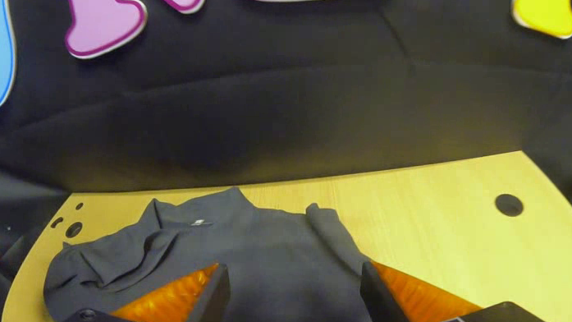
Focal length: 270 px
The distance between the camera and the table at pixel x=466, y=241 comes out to 11.5 inches.
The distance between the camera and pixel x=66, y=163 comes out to 16.2 inches.
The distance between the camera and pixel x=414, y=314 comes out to 3.2 inches.
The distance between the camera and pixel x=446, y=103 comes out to 12.4 inches.
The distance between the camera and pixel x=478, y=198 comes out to 13.7 inches.
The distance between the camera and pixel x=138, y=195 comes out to 20.4 inches.
